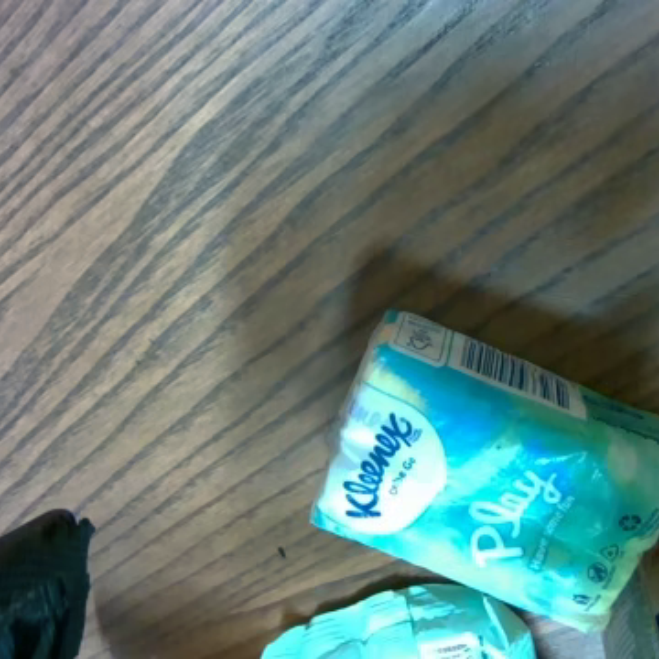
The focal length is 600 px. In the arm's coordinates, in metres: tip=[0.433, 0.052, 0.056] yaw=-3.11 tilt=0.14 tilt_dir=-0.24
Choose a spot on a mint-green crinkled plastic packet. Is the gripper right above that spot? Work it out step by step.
Mint-green crinkled plastic packet: pixel (506, 478)
Going straight down, the gripper lands at: (419, 430)
Error right in the image ≈ 0.019 m
Error up in the image ≈ -0.010 m
Image right, in the arm's axes = (cos(yaw), sin(yaw)) = (cos(-3.11), sin(-3.11)) = (-1.000, -0.032)
Image up, in the arm's axes = (-sin(yaw), cos(yaw)) = (0.032, -1.000)
Move = error right * image right + error up * image up = 0.019 * (-1.000, -0.032) + (-0.010) * (0.032, -1.000) = (-0.019, 0.009) m
Goal = tip + move = (0.433, 0.052) + (-0.019, 0.009) = (0.414, 0.061) m
Distance to move = sqrt((-0.019)^2 + 0.009^2) = 0.021 m
Lined up (within 0.02 m)? 0.021 >= 0.02, so no
